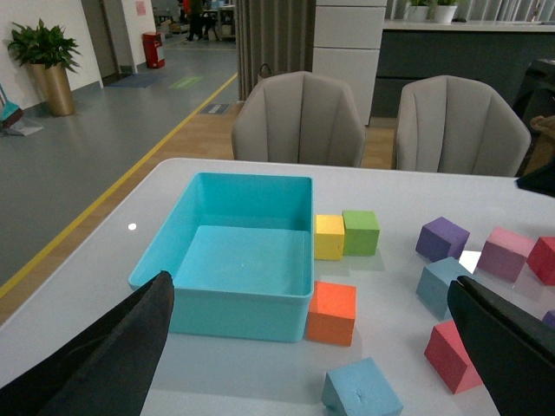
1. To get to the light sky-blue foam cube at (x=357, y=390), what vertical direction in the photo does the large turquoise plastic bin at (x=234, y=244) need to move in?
down
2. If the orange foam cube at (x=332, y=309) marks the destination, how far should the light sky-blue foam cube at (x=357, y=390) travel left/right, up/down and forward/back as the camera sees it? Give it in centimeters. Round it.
left 1 cm, up 6 cm, forward 9 cm
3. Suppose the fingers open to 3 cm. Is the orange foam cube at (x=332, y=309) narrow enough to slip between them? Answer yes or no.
no
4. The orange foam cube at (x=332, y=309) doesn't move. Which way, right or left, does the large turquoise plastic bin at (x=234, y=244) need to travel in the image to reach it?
right
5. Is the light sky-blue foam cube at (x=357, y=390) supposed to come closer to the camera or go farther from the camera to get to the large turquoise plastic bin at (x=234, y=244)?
farther
